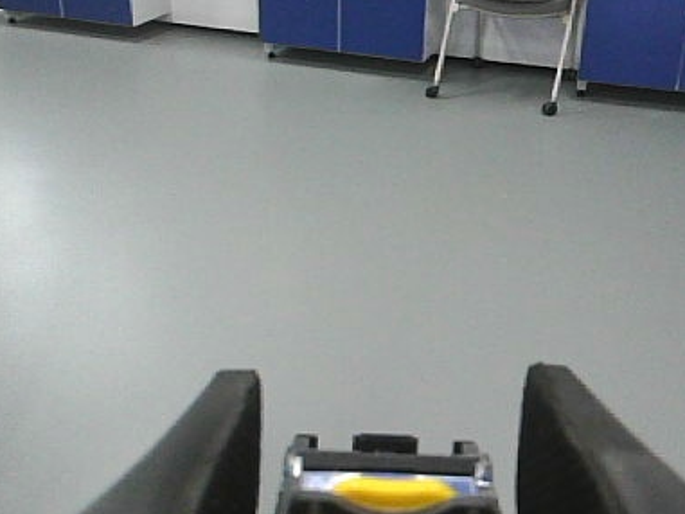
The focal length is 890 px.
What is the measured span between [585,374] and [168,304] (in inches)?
38.61

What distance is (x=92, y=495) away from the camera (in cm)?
160.1

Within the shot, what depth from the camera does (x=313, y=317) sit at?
2110 millimetres

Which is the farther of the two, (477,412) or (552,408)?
(477,412)

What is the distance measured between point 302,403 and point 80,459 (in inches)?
16.83

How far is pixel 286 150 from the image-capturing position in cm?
306.0

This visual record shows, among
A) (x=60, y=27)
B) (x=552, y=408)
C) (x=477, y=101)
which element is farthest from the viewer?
(x=60, y=27)

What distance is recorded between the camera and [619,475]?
88mm

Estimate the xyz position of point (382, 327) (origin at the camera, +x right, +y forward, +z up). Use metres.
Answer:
(0.091, 2.063, -0.165)

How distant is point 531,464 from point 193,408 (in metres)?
0.042

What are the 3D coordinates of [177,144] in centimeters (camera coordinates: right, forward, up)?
(-57.3, 310.2, 39.1)

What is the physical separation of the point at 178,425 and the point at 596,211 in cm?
265.9

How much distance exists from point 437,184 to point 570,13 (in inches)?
43.67

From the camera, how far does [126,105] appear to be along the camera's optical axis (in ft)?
11.376

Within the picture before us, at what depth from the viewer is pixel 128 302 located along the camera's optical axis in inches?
85.30

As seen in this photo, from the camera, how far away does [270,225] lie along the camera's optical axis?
2539 mm

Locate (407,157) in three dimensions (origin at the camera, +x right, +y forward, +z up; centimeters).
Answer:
(21.9, 300.1, 34.0)

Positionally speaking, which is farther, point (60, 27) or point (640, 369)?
point (60, 27)

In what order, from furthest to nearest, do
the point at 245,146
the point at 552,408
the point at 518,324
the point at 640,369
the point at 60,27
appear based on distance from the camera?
the point at 60,27, the point at 245,146, the point at 518,324, the point at 640,369, the point at 552,408

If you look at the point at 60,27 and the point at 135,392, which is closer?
the point at 135,392

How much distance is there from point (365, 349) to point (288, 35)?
2.330m

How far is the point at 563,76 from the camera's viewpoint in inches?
151.91

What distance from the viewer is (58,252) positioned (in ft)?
7.858
